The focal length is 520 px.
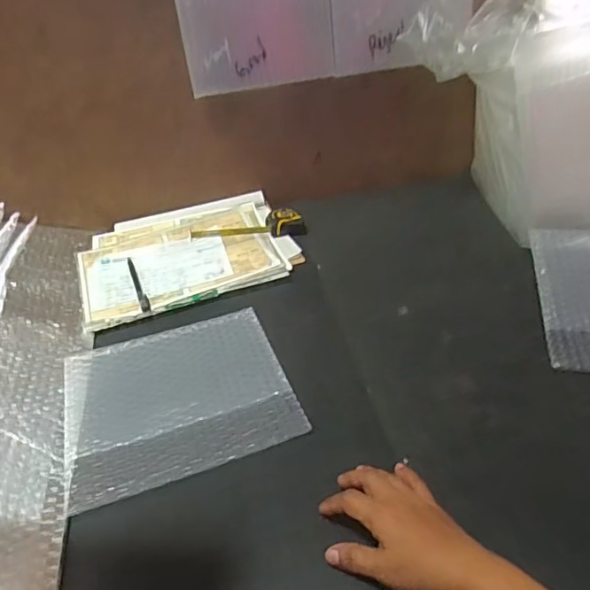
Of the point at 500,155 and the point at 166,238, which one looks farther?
the point at 166,238

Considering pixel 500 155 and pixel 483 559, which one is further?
pixel 500 155

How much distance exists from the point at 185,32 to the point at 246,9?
106 millimetres

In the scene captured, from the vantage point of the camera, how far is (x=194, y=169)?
0.959 metres

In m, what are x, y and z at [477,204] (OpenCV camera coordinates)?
(0.352, -0.175, 0.996)

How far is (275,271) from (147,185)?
33.5cm

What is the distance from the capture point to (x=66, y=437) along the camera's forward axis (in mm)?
568

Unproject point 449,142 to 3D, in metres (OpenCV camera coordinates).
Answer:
(0.304, -0.301, 1.019)

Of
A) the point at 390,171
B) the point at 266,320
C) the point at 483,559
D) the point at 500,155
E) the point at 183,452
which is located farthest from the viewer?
the point at 390,171

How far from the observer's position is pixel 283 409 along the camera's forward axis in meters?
0.576

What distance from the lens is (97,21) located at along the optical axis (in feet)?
2.656

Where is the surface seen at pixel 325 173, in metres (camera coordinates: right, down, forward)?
(0.061, -0.243, 1.031)

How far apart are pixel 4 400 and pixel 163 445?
0.202m

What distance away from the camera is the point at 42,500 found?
501 mm

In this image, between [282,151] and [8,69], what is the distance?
46.7 centimetres

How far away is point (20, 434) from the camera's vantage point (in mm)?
560

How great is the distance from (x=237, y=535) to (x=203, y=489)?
0.193 ft

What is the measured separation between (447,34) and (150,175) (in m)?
0.557

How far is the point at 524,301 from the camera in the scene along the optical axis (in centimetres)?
67.2

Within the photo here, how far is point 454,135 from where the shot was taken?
101.0cm

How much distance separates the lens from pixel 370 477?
0.462 meters

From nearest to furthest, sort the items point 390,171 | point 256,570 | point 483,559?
point 483,559 < point 256,570 < point 390,171

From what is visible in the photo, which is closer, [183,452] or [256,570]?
[256,570]
